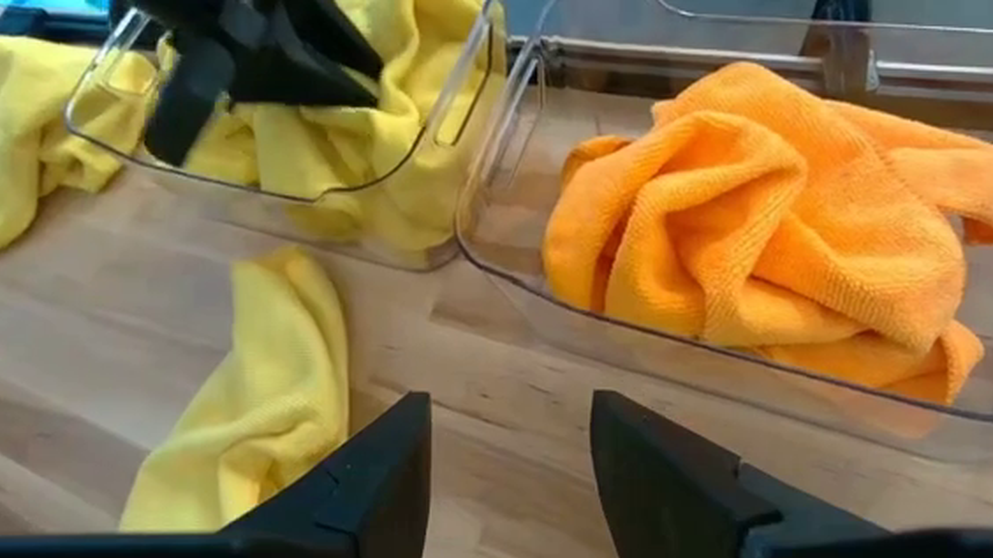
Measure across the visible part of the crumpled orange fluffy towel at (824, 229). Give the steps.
Physical span ≈ 18.4 cm
Opposite edges: (567, 160), (965, 267)
Apparent span = √((965 − 567)² + (267 − 160)²) = 412 px
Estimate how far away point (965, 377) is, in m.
0.262
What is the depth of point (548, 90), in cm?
39.3
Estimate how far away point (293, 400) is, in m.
0.306
